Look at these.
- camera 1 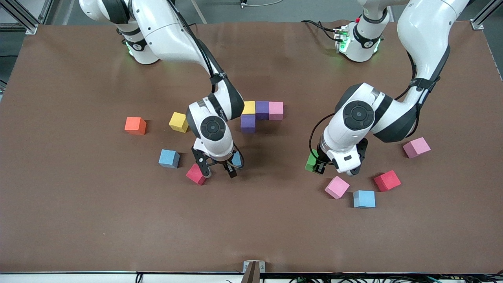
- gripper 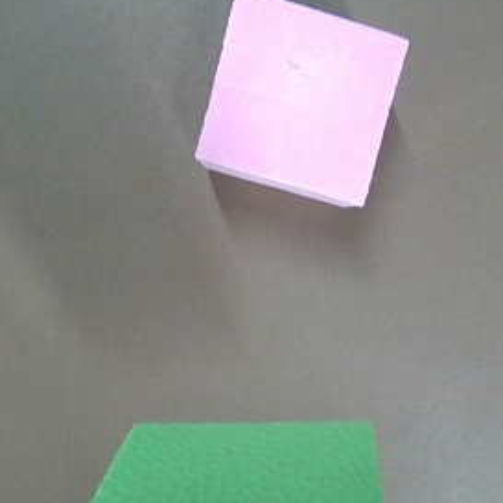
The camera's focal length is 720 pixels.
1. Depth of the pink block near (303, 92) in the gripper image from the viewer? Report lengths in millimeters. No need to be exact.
~248 mm
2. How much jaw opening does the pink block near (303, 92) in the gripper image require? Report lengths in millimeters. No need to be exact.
~62 mm
